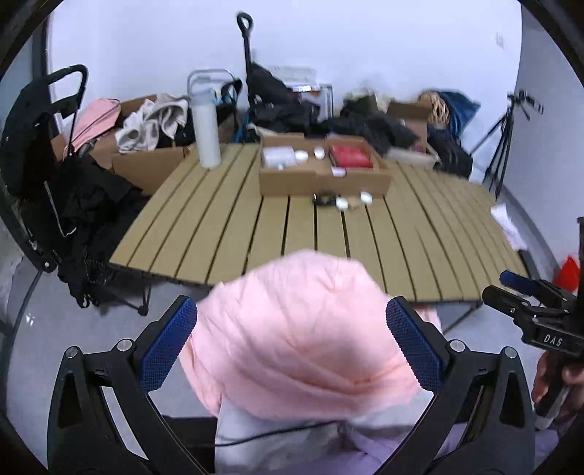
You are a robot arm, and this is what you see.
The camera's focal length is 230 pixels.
**I want to know how far the spot at pixel column 348, row 297 is from the camera.
a: 231mm b: 69mm c: 127mm**
a

**From the camera, how far is the spot at pixel column 193, row 279?
a: 3547mm b: 1626mm c: 342mm d: 745mm**
c

**Can you tell me whether the spot at pixel column 250, row 172 or the spot at pixel column 225, row 297 is closer to the camera?
a: the spot at pixel column 250, row 172 b: the spot at pixel column 225, row 297**
b

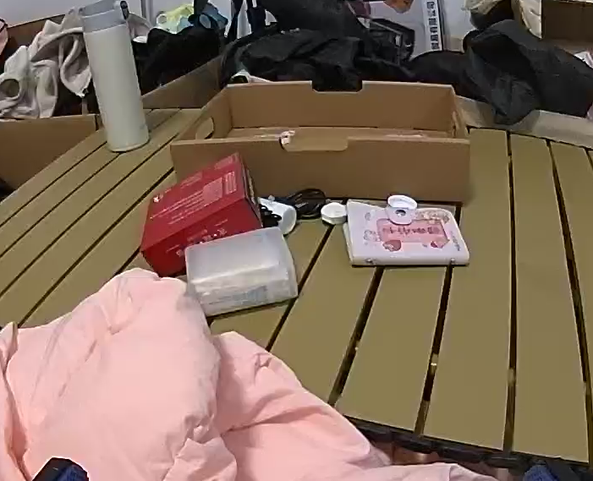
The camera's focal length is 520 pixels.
**I want to know how far the spot at pixel column 273, row 124 is from the camera.
a: 1288mm b: 726mm**
b

**From the camera, how far is the spot at pixel column 194, row 469?
a: 416mm b: 215mm c: 803mm**
b

**Can you tell me whether the spot at pixel column 168, row 467 or the spot at pixel column 362, row 291 is closer to the camera?
a: the spot at pixel column 168, row 467 b: the spot at pixel column 362, row 291**
a

